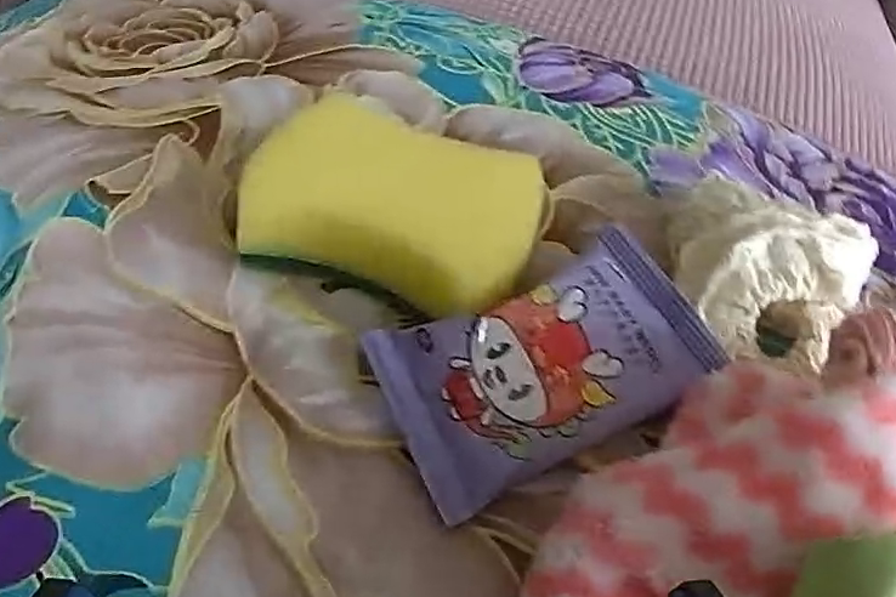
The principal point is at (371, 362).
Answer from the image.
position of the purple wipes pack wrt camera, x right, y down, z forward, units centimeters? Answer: (3.4, 0.3, 20.9)
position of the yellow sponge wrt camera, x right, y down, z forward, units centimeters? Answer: (1.9, -5.3, 23.3)
